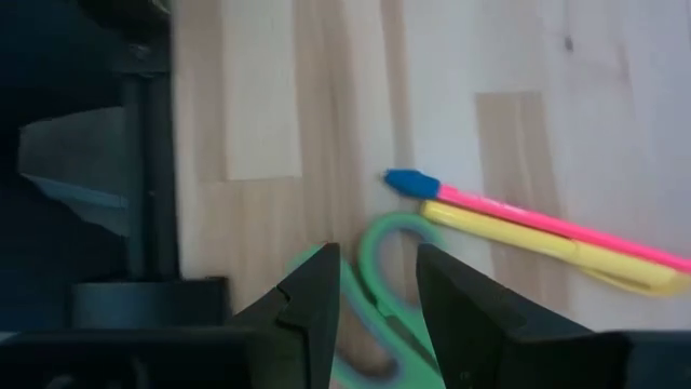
In normalised coordinates running from -1 at the left edge to +1 at the right edge, is the pink pen at (x=541, y=225)'s horizontal coordinate positive or negative? Format: JSON
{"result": "positive"}

If the pink pen at (x=541, y=225) were exchanged with the green scissors at (x=371, y=283), would the pink pen at (x=541, y=225) have to travel leftward in the camera's view? Format: JSON
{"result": "yes"}

